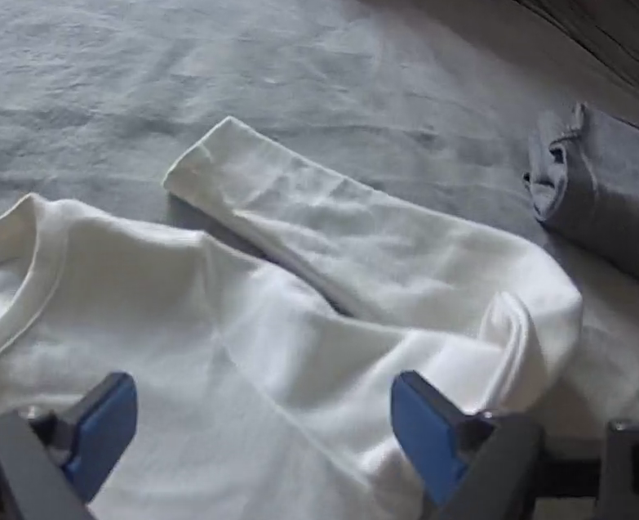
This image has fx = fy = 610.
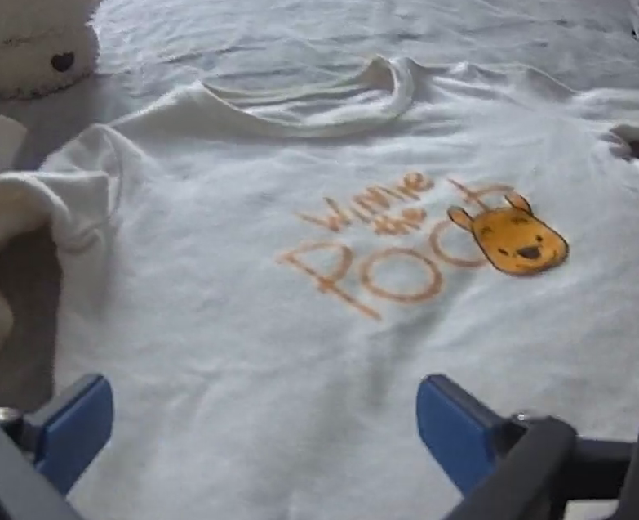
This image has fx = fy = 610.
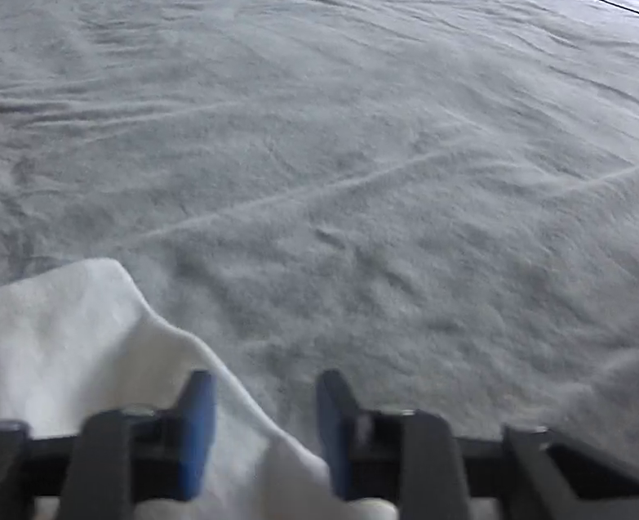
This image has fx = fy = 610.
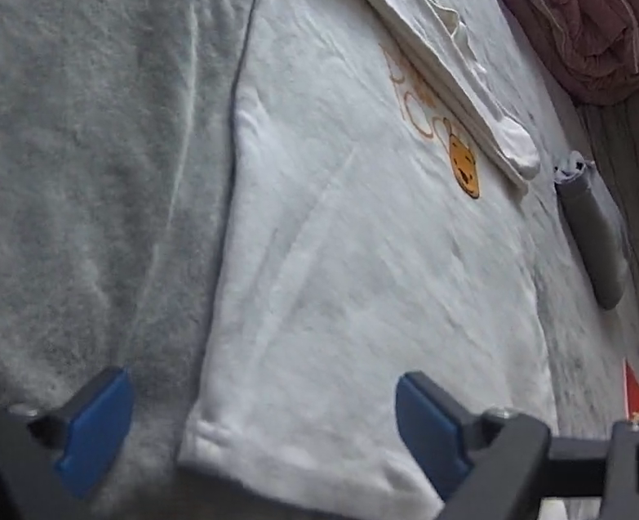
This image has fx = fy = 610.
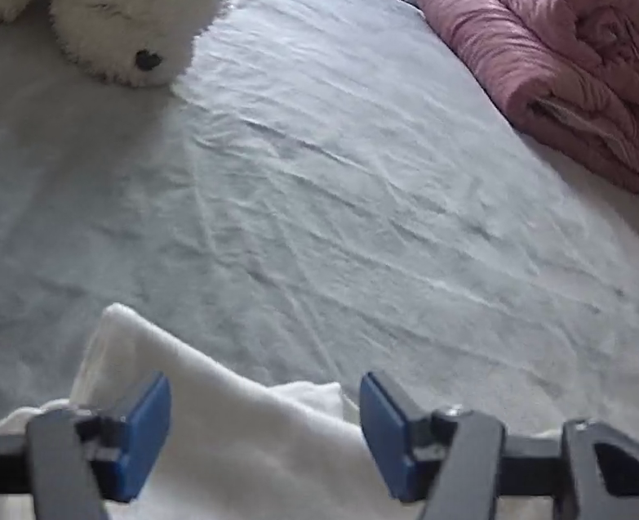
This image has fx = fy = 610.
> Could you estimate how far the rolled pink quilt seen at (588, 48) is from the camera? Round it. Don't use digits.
thirty-six inches
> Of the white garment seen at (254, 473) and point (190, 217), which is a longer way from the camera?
point (190, 217)
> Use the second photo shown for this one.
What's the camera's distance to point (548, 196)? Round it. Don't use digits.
thirteen inches
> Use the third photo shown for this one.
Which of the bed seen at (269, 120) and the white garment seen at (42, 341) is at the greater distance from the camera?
the bed
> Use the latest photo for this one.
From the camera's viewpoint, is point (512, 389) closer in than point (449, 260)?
yes
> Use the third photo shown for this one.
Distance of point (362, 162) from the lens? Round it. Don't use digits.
fourteen inches
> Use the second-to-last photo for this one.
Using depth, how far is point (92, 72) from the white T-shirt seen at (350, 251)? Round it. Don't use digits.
five inches
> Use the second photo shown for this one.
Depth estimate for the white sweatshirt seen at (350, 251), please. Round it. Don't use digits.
eleven inches
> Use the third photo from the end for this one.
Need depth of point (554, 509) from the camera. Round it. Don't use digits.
three inches
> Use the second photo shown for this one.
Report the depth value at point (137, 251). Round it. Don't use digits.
eleven inches
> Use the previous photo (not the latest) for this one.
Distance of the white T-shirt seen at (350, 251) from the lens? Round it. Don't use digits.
ten inches
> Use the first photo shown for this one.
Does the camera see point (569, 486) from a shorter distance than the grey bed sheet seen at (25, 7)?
yes
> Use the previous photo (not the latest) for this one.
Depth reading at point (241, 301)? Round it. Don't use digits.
eight inches
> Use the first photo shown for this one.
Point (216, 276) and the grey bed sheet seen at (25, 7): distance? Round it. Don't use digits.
twelve inches
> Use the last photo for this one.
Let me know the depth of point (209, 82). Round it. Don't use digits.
nineteen inches
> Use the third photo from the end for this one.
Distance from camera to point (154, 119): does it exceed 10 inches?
yes
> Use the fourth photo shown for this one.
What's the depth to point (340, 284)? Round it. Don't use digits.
ten inches
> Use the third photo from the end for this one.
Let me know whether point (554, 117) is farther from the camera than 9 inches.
yes
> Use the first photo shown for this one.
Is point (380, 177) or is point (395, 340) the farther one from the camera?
point (380, 177)
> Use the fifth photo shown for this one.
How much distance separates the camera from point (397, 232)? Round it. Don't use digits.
seventeen inches
